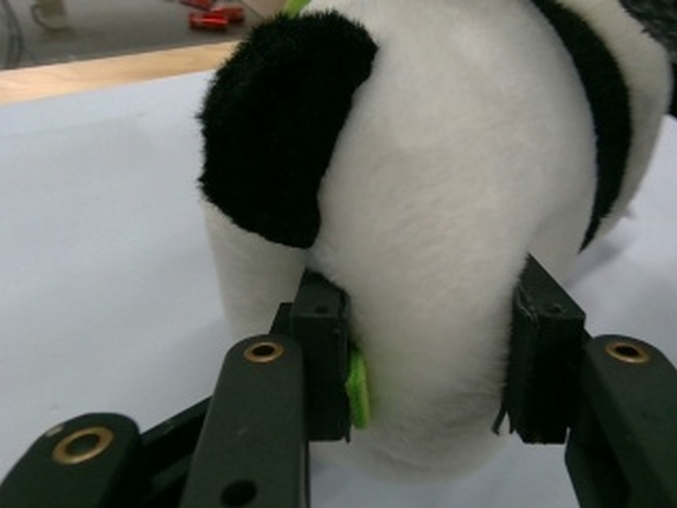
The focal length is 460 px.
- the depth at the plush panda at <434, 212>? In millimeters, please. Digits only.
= 100
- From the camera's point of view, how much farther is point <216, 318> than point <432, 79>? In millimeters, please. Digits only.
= 101
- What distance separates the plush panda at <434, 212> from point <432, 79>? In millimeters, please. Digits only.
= 30
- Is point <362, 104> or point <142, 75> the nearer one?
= point <362, 104>
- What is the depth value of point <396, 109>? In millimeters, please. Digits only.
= 99
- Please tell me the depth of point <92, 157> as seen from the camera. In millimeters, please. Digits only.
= 255
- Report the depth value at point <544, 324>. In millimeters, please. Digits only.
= 72
